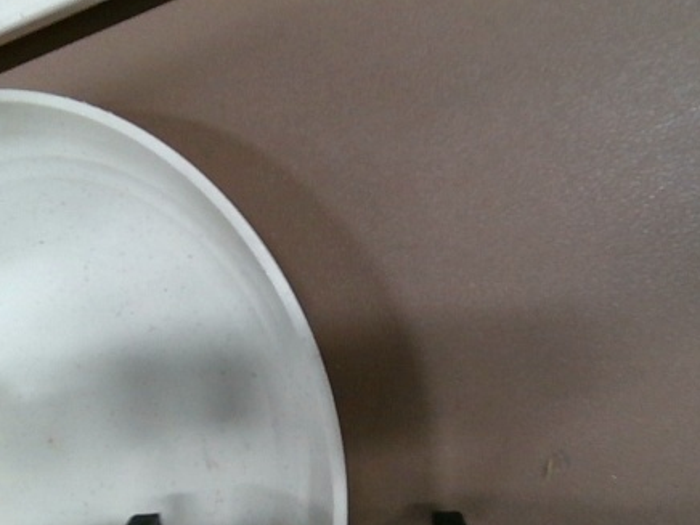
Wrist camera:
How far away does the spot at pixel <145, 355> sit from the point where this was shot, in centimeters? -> That's 17.4 cm.
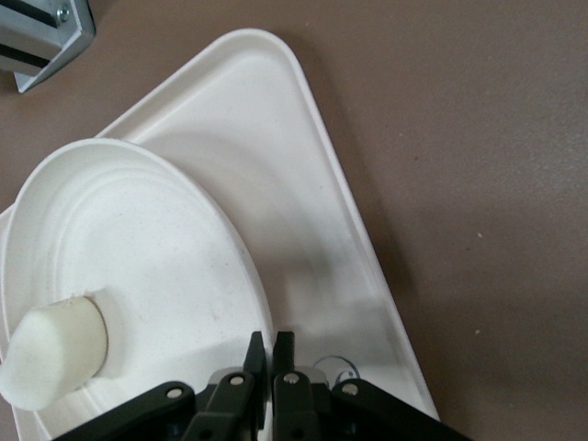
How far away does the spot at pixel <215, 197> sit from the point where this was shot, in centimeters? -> That's 18.6 cm.
